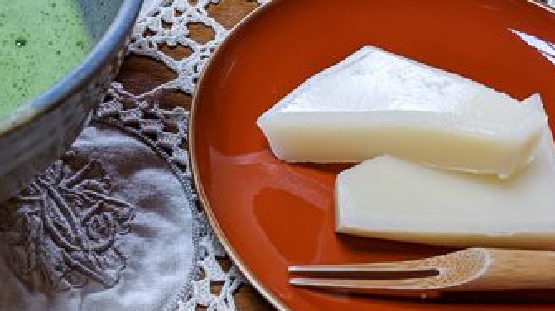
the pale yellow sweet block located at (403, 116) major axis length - 65 mm.
